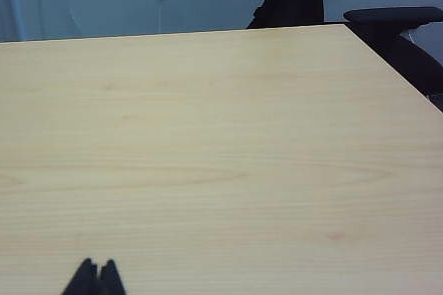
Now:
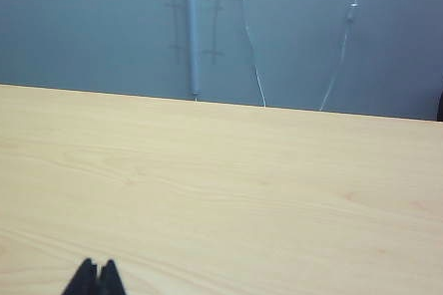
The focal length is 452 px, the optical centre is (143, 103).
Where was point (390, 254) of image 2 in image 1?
[133, 118]
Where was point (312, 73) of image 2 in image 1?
hidden
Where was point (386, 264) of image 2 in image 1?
[128, 125]
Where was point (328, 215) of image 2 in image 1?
[87, 102]
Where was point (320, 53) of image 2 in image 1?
[142, 31]
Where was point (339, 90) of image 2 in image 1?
hidden
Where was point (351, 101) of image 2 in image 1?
hidden
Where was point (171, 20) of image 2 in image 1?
out of view
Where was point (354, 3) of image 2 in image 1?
out of view
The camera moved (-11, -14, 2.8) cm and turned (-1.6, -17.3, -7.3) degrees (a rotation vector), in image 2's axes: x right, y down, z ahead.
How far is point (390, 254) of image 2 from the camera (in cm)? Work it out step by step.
Same point in image 1: (133, 118)
Lens distortion: small
With the camera's turn undone = (133, 118) rotated by (1.6, 17.3, 7.3) degrees = (271, 113)
Parallax in y = 113 - 254 = -141 px
Pixels from centre = 113 - 103 = 10 px
Depth = (focal length × move down - pixels from centre × move ahead) / parallax = (452 × (-14) - 10 × 2.8) / (-141) = (-6328 - 28) / (-141) = -6356 / (-141) = 45.1 cm
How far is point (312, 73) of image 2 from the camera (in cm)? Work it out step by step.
Same point in image 1: hidden, so can't triangulate
Estimated depth ≈ 211.2 cm
